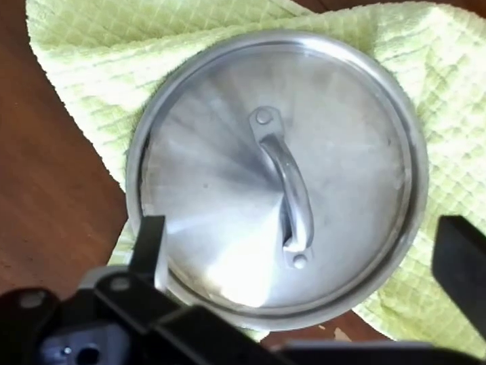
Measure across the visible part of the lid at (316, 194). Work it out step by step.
True size ≈ 19.0 cm
Edges: (142, 119), (412, 236)
Apparent size = sqrt((412 - 142)^2 + (236 - 119)^2) = 294 px
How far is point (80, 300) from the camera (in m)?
0.12
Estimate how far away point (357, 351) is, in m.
0.10
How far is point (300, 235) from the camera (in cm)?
28.5
